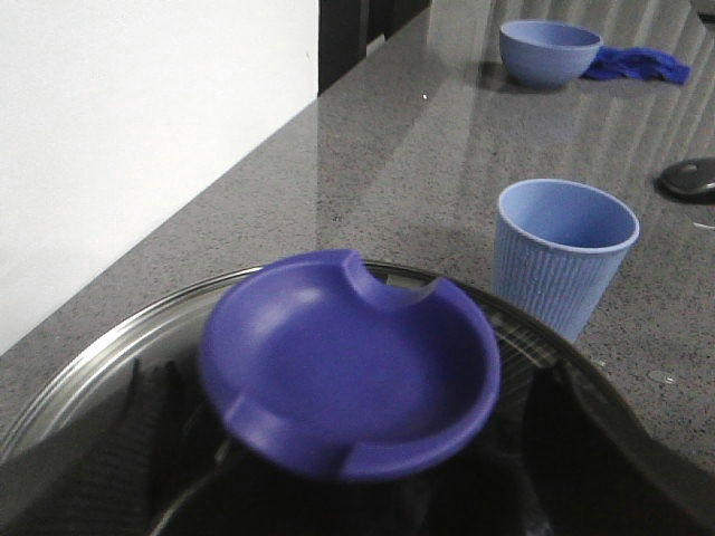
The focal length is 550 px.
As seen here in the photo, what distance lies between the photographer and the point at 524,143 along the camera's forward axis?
0.68m

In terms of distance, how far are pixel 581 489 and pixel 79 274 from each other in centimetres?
40.6

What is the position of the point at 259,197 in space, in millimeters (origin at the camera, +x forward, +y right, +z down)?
(537, -96, -47)

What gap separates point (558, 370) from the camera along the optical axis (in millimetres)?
103

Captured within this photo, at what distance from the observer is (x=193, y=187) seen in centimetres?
53.2

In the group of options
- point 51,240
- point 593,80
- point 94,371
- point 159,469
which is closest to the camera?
point 159,469

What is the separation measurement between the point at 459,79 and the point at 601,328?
549mm

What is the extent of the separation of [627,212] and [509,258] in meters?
0.08

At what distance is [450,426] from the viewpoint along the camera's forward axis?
10.6 centimetres

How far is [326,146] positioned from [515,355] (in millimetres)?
486

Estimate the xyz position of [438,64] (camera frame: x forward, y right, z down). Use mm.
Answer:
(926, 135, -304)

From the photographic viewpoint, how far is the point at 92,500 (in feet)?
0.25

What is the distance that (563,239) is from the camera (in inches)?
14.94

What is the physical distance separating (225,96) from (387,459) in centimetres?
50.1

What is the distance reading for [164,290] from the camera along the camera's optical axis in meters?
0.41

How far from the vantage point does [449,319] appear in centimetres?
12.8

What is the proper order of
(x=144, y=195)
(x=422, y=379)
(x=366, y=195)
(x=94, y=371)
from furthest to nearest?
(x=366, y=195)
(x=144, y=195)
(x=94, y=371)
(x=422, y=379)

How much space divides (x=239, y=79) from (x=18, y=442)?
46.9 centimetres

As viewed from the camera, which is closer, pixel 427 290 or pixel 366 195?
pixel 427 290

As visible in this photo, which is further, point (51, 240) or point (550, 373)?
point (51, 240)

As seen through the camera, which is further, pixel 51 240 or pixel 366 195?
pixel 366 195

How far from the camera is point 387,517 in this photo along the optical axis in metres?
0.14

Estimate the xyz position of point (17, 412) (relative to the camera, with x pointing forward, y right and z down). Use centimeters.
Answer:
(32.3, -19.8, 9.7)
